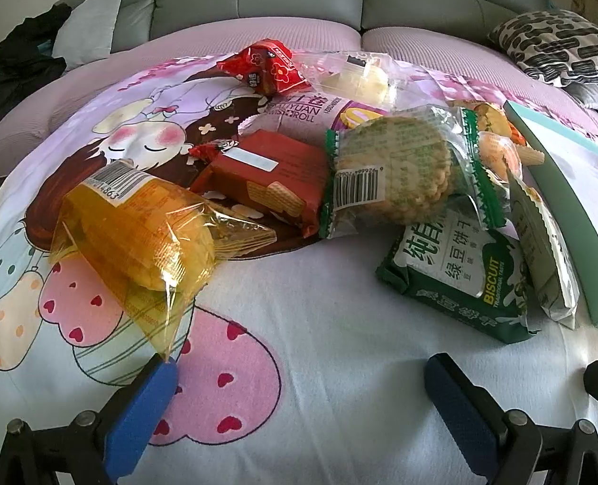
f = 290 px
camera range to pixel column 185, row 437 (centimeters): 8.0
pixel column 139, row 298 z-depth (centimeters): 9.3
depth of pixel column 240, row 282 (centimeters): 12.3
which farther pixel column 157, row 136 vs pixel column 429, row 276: pixel column 157, row 136
